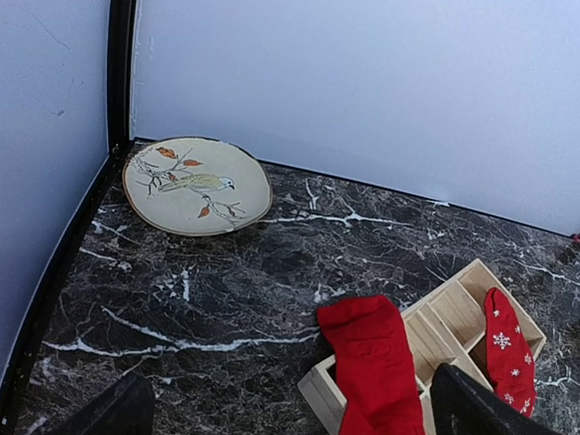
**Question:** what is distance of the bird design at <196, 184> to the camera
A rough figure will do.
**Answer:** Approximately 0.45 m.

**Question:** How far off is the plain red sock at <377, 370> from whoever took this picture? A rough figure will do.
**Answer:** It's roughly 0.28 m from the lens.

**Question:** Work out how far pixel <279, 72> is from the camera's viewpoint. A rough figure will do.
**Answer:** The depth is 0.47 m.

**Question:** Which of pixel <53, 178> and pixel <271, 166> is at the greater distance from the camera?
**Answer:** Pixel <271, 166> is the farther one.

